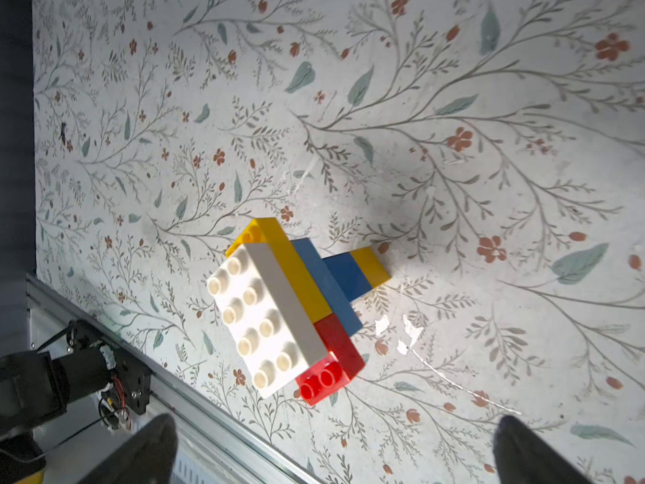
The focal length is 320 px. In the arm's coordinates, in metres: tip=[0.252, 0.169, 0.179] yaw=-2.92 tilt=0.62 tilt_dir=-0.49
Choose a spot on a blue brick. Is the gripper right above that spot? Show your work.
Blue brick: at (318, 269)
Going straight down, the gripper lands at: (447, 305)
Error right in the picture ~ -0.056 m
Error up in the picture ~ 0.032 m
Picture right, in the arm's axes = (cos(yaw), sin(yaw)) = (cos(-2.92), sin(-2.92)) = (-0.976, -0.220)
Picture up, in the arm's axes = (-sin(yaw), cos(yaw)) = (0.220, -0.976)
Move = error right * picture right + error up * picture up = -0.056 * (-0.976, -0.220) + 0.032 * (0.220, -0.976) = (0.062, -0.019) m
Goal = tip + move = (0.252, 0.169) + (0.062, -0.019) = (0.314, 0.150) m
Distance to move = sqrt(0.062**2 + (-0.019)**2) = 0.065 m
Lined up (within 0.02 m)? 0.065 >= 0.02, so no
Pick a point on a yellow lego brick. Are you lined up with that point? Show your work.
Yellow lego brick: at (375, 273)
Going straight down, the gripper lands at: (447, 305)
Error right in the picture ~ -0.051 m
Error up in the picture ~ 0.022 m
Picture right, in the arm's axes = (cos(yaw), sin(yaw)) = (cos(-2.92), sin(-2.92)) = (-0.976, -0.220)
Picture up, in the arm's axes = (-sin(yaw), cos(yaw)) = (0.220, -0.976)
Move = error right * picture right + error up * picture up = -0.051 * (-0.976, -0.220) + 0.022 * (0.220, -0.976) = (0.055, -0.010) m
Goal = tip + move = (0.252, 0.169) + (0.055, -0.010) = (0.307, 0.159) m
Distance to move = sqrt(0.055**2 + (-0.010)**2) = 0.056 m
Lined up (within 0.02 m)? 0.056 >= 0.02, so no
